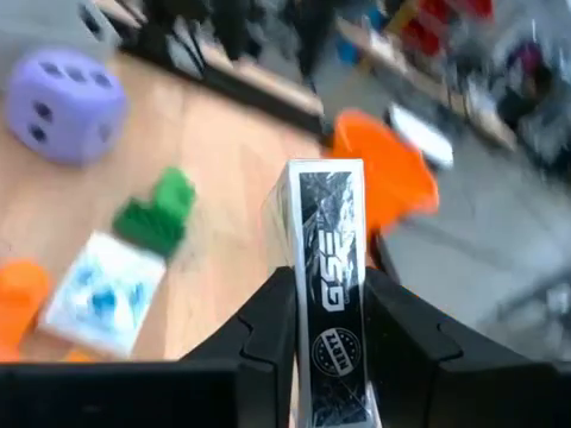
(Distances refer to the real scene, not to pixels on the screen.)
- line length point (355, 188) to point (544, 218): 5.655 metres.
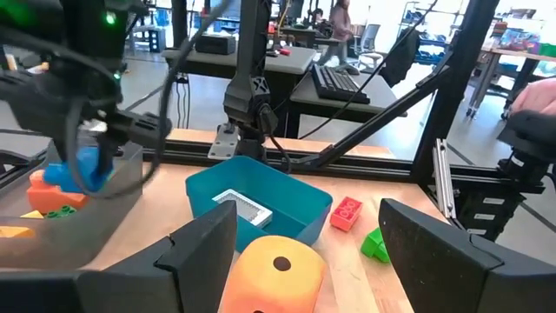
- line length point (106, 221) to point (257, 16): 0.373 metres.
